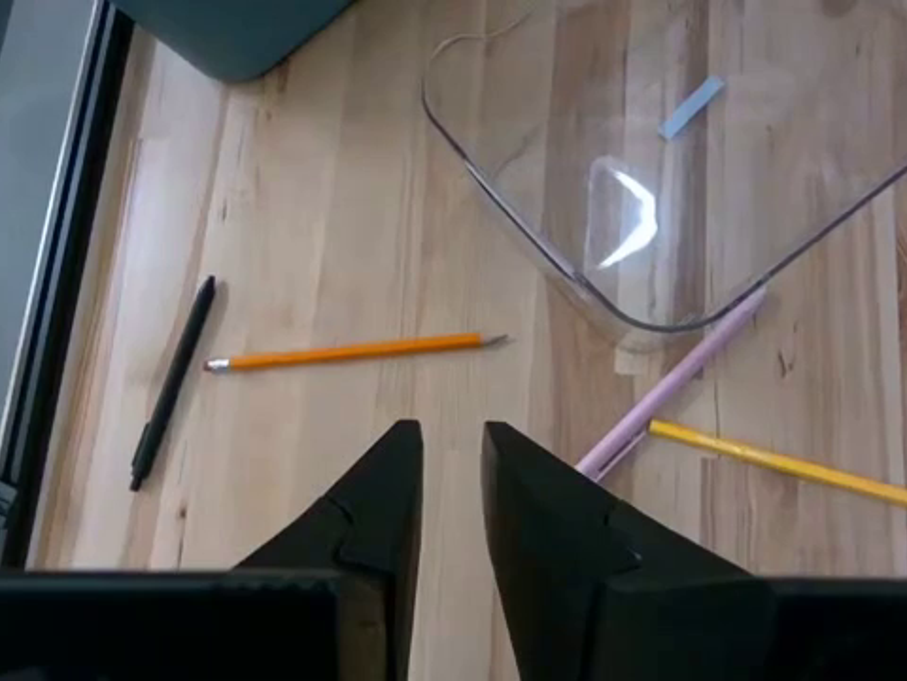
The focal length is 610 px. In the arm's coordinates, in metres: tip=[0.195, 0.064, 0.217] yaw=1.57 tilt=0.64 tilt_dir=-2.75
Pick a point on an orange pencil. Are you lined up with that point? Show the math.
Orange pencil: pixel (354, 350)
Spot straight below the gripper: (546, 479)
Error right in the picture ≈ -0.108 m
Error up in the picture ≈ 0.077 m
Picture right, in the arm's axes = (cos(yaw), sin(yaw)) = (cos(1.57), sin(1.57)) = (0.001, 1.000)
Picture up, in the arm's axes = (-sin(yaw), cos(yaw)) = (-1.000, 0.001)
Move = error right × picture right + error up × picture up = -0.108 × (0.001, 1.000) + 0.077 × (-1.000, 0.001) = (-0.077, -0.108) m
Goal = tip + move = (0.195, 0.064) + (-0.077, -0.108) = (0.118, -0.044) m
Length of the move = √((-0.077)² + (-0.108)²) = 0.133 m
Lined up (within 0.02 m)? 0.133 ≥ 0.02, so no
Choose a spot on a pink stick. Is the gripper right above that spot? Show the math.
Pink stick: pixel (666, 386)
Spot straight below the gripper: (546, 479)
Error right in the picture ≈ 0.065 m
Error up in the picture ≈ 0.046 m
Picture right, in the arm's axes = (cos(yaw), sin(yaw)) = (cos(1.57), sin(1.57)) = (0.001, 1.000)
Picture up, in the arm's axes = (-sin(yaw), cos(yaw)) = (-1.000, 0.001)
Move = error right × picture right + error up × picture up = 0.065 × (0.001, 1.000) + 0.046 × (-1.000, 0.001) = (-0.046, 0.065) m
Goal = tip + move = (0.195, 0.064) + (-0.046, 0.065) = (0.149, 0.129) m
Length of the move = √((-0.046)² + 0.065²) = 0.080 m
Lined up (within 0.02 m)? 0.080 ≥ 0.02, so no
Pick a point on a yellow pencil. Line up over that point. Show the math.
Yellow pencil: pixel (826, 471)
Spot straight below the gripper: (546, 479)
Error right in the picture ≈ 0.133 m
Error up in the picture ≈ 0.001 m
Picture right, in the arm's axes = (cos(yaw), sin(yaw)) = (cos(1.57), sin(1.57)) = (0.001, 1.000)
Picture up, in the arm's axes = (-sin(yaw), cos(yaw)) = (-1.000, 0.001)
Move = error right × picture right + error up × picture up = 0.133 × (0.001, 1.000) + 0.001 × (-1.000, 0.001) = (-0.001, 0.133) m
Goal = tip + move = (0.195, 0.064) + (-0.001, 0.133) = (0.194, 0.197) m
Length of the move = √((-0.001)² + 0.133²) = 0.133 m
Lined up before moving (within 0.02 m)? 0.133 ≥ 0.02, so no
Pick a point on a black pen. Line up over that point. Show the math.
Black pen: pixel (171, 379)
Spot straight below the gripper: (546, 479)
Error right in the picture ≈ -0.233 m
Error up in the picture ≈ 0.066 m
Picture right, in the arm's axes = (cos(yaw), sin(yaw)) = (cos(1.57), sin(1.57)) = (0.001, 1.000)
Picture up, in the arm's axes = (-sin(yaw), cos(yaw)) = (-1.000, 0.001)
Move = error right × picture right + error up × picture up = -0.233 × (0.001, 1.000) + 0.066 × (-1.000, 0.001) = (-0.066, -0.233) m
Goal = tip + move = (0.195, 0.064) + (-0.066, -0.233) = (0.129, -0.169) m
Length of the move = √((-0.066)² + (-0.233)²) = 0.242 m
Lined up before moving (within 0.02 m)? 0.242 ≥ 0.02, so no
